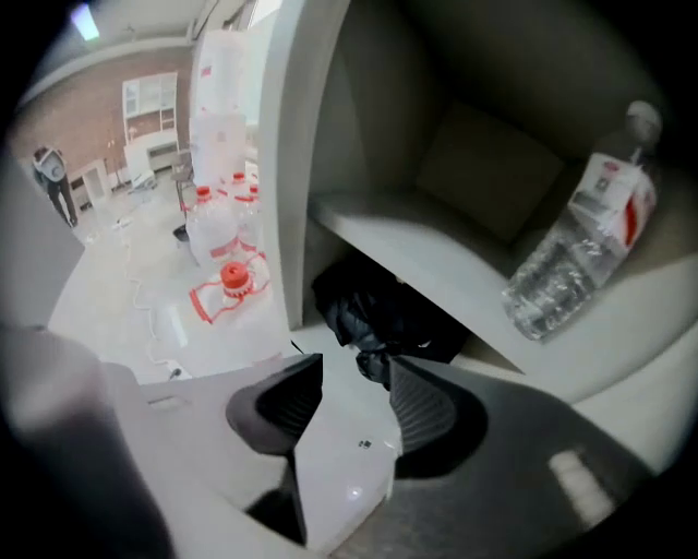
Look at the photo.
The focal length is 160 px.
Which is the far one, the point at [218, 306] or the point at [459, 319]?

The point at [218, 306].

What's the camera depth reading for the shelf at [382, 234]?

Around 6.4 inches.

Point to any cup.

No cup in view.

